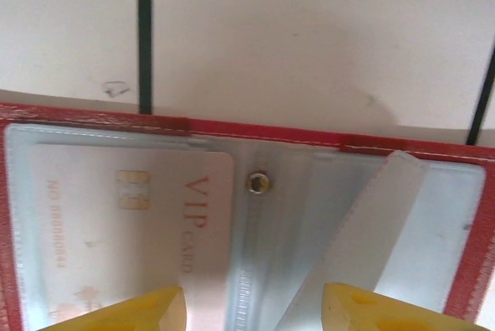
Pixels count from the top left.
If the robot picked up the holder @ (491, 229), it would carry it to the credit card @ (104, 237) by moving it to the left in the frame.
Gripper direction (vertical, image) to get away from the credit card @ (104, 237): down.
